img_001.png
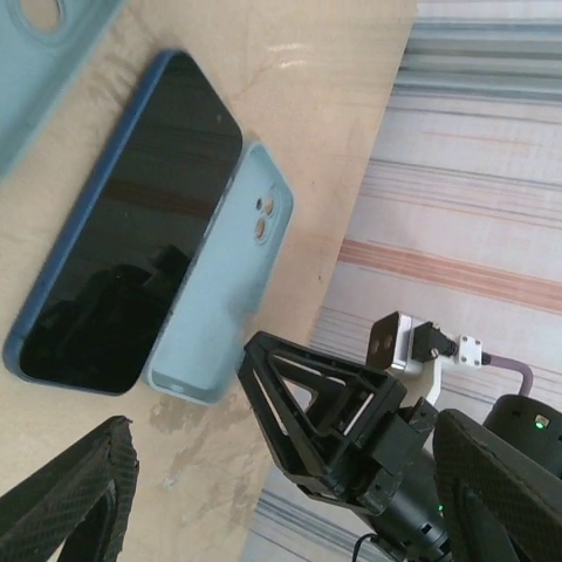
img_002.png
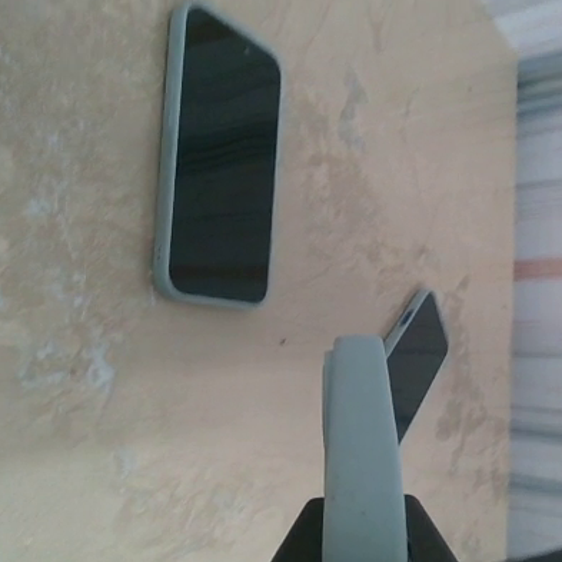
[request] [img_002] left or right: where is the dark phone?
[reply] Right.
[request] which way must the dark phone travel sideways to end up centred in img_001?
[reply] Right.
